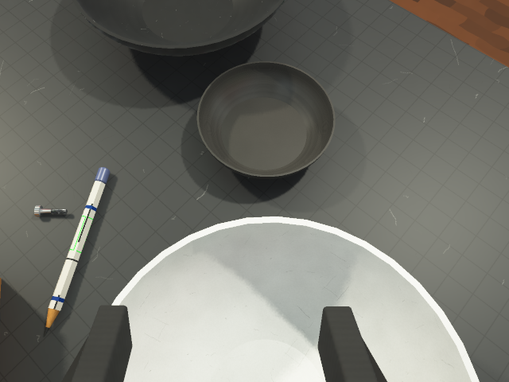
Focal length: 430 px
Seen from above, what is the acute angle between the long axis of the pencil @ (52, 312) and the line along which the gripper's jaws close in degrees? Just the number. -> 79
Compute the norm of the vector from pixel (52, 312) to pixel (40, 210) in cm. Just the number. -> 6.7
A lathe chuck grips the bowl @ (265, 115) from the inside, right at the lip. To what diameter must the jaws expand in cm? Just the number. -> 8.7
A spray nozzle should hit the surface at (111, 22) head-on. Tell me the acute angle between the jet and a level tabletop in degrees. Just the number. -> 49
